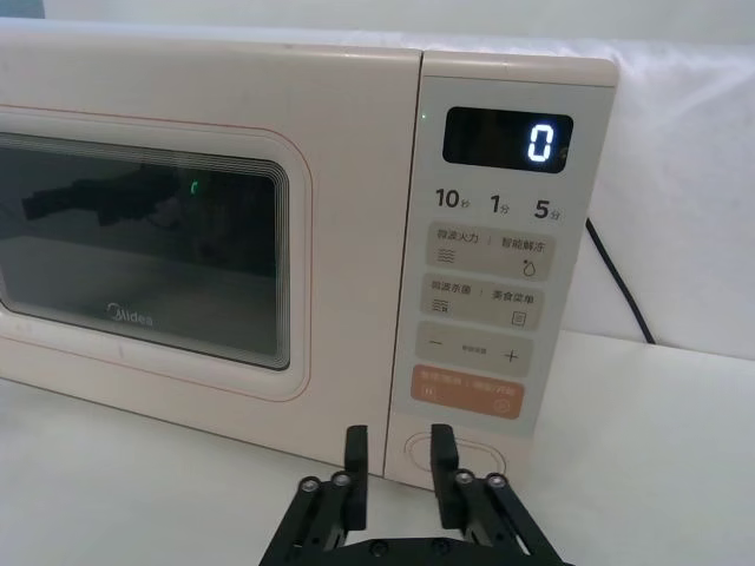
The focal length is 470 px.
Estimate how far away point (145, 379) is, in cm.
31.2
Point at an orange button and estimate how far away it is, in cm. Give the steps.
Location: (467, 393)
Edges: (412, 380), (522, 402)
Apparent span = √((522 − 412)² + (402 − 380)²) = 112 px
Real span ≈ 5.9 cm
Distance from the camera = focal length × real span ÷ apparent span = 470 × 5.9 ÷ 112 = 24.8 cm
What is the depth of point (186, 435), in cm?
33.2
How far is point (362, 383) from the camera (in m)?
0.266
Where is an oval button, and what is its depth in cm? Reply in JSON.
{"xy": [477, 458], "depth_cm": 26.3}
